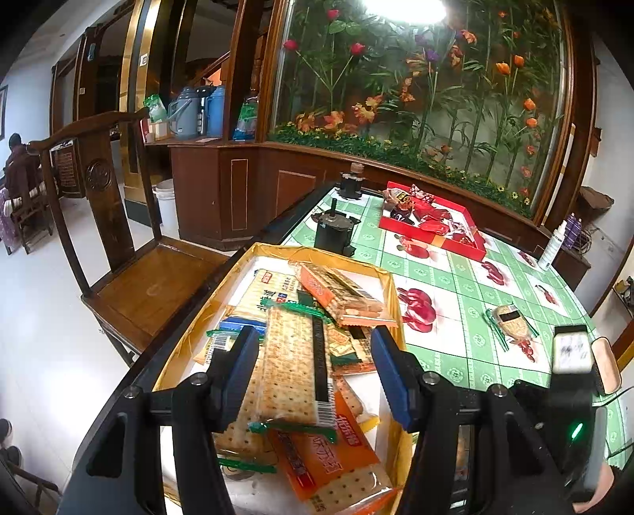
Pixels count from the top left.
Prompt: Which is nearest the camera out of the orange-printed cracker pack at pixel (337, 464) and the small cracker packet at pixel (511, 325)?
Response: Looks like the orange-printed cracker pack.

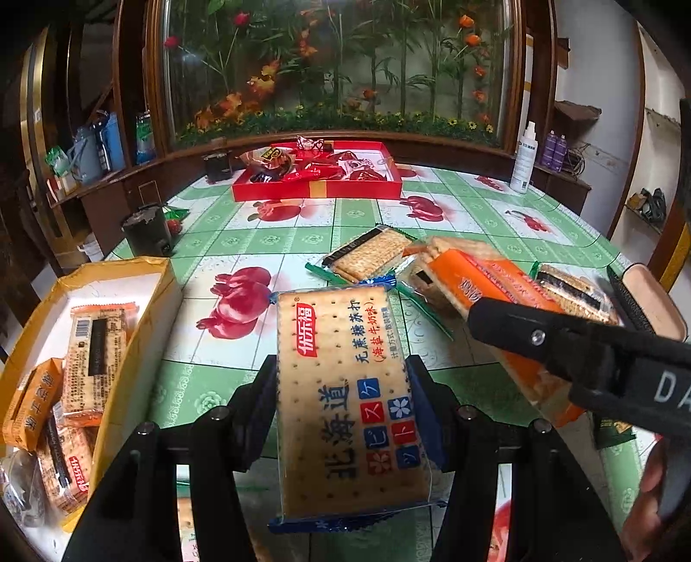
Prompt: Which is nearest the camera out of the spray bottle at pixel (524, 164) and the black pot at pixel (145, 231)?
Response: Looks like the black pot.

